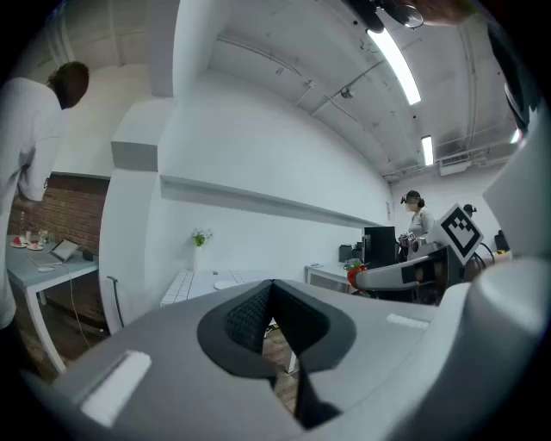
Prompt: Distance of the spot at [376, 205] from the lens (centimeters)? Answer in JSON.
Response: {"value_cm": 270}

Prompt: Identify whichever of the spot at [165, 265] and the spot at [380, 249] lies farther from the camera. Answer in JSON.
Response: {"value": "spot at [380, 249]"}

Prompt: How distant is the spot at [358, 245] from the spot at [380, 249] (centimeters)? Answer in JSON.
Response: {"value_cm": 92}

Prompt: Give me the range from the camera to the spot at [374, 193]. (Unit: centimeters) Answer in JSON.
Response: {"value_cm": 272}

